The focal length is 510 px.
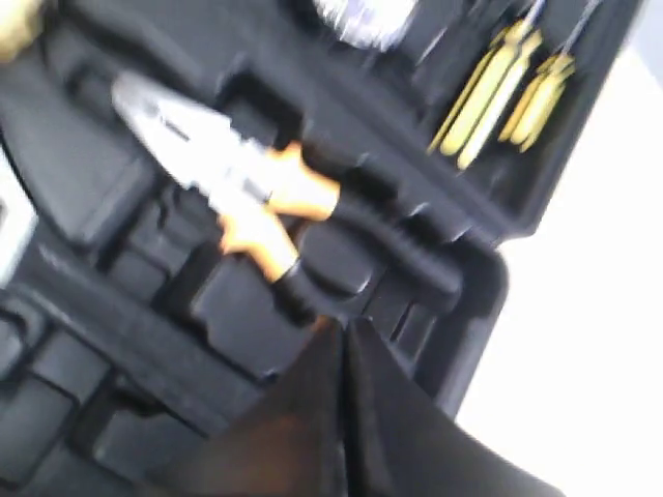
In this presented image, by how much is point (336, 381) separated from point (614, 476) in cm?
23.7

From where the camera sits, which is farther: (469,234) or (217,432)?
(469,234)

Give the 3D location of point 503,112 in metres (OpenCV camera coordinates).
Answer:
(0.082, -0.054, 0.243)

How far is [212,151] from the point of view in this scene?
177 millimetres

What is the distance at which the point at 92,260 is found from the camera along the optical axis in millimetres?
162

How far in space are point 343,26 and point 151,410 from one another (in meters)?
0.15

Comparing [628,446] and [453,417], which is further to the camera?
[628,446]

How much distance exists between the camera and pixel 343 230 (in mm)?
196

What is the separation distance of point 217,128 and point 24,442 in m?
0.11

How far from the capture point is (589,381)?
0.842 ft

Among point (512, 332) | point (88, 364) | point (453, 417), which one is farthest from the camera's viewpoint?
point (512, 332)

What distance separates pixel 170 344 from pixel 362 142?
0.319 ft

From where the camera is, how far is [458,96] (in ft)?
0.79

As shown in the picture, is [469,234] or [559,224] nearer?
[469,234]

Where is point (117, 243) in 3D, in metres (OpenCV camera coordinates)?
(-0.070, 0.005, 0.169)

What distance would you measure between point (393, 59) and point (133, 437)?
0.558 ft

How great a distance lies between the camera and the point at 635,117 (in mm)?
301

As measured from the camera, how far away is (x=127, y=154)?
0.16 meters

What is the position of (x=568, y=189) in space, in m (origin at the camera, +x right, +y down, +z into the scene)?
(0.125, -0.020, 0.271)

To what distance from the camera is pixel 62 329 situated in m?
0.15

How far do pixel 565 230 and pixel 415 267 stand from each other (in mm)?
107

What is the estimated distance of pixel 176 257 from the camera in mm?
174

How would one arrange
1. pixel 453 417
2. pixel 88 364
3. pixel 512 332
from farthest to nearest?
pixel 512 332 → pixel 453 417 → pixel 88 364
